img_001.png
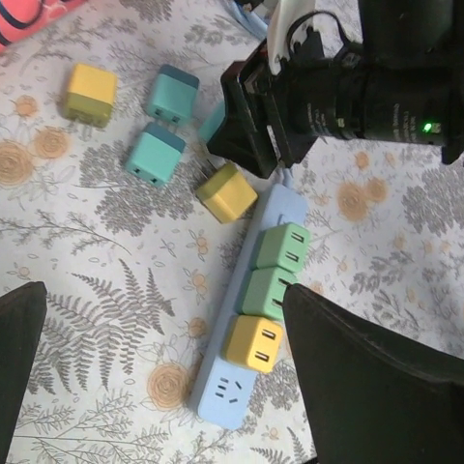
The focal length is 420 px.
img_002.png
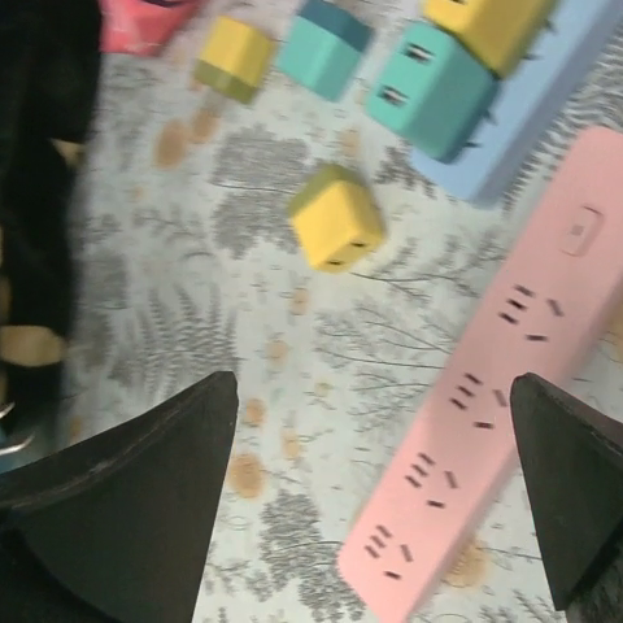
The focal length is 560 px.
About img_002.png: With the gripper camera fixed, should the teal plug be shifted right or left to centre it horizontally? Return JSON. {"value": "left"}
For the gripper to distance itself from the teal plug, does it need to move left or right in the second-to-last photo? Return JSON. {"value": "right"}
